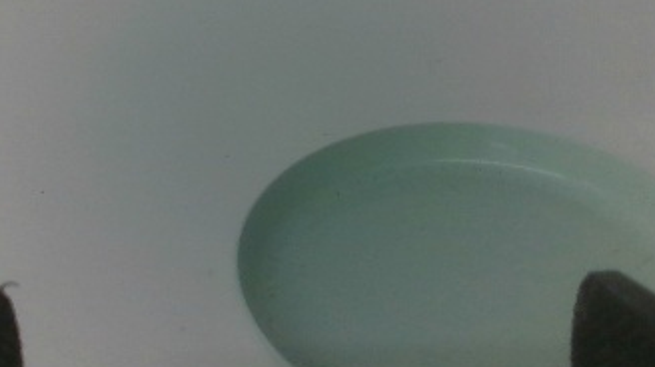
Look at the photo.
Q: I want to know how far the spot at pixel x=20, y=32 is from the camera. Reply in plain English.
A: By my estimate, the spot at pixel x=20, y=32 is 572 mm from the camera.
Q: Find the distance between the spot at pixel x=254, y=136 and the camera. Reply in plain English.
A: Seen from the camera, the spot at pixel x=254, y=136 lies at a depth of 468 mm.
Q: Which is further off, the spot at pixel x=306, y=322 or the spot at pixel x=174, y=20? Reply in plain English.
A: Of the spot at pixel x=306, y=322 and the spot at pixel x=174, y=20, the camera is farther from the spot at pixel x=174, y=20.
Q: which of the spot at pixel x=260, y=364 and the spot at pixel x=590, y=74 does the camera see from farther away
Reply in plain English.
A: In terms of distance to the camera, between the spot at pixel x=260, y=364 and the spot at pixel x=590, y=74 the larger belongs to the spot at pixel x=590, y=74.
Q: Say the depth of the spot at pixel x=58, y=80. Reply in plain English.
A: Looking through the camera, the spot at pixel x=58, y=80 is about 520 mm away.
